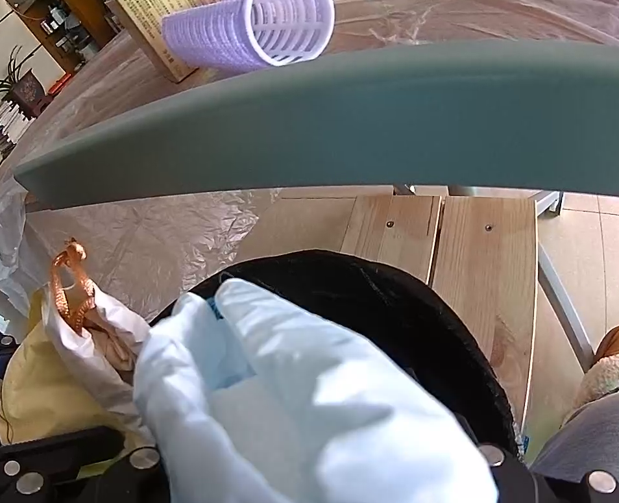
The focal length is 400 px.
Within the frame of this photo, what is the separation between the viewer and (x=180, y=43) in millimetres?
149

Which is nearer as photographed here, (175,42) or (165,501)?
(165,501)

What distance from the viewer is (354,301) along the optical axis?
0.205 metres

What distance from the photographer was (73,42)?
6.872ft

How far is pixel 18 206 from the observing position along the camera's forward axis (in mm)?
223

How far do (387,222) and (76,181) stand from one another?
16.00 inches

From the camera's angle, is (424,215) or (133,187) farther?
(424,215)

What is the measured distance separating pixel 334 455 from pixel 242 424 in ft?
0.069

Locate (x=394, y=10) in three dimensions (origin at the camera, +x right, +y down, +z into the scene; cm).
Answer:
(3.4, -10.0, 14.0)

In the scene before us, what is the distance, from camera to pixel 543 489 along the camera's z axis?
2.57 inches

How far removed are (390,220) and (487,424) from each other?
396 mm

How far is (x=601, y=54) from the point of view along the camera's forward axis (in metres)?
0.060

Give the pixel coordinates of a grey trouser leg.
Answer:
(616, 466)

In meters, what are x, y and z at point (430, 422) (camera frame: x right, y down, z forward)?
(0.021, 0.030, 0.063)

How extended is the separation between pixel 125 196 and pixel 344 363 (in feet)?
0.451

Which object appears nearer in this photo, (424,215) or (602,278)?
(424,215)

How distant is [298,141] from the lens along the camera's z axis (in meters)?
0.111

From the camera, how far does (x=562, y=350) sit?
27.23 inches
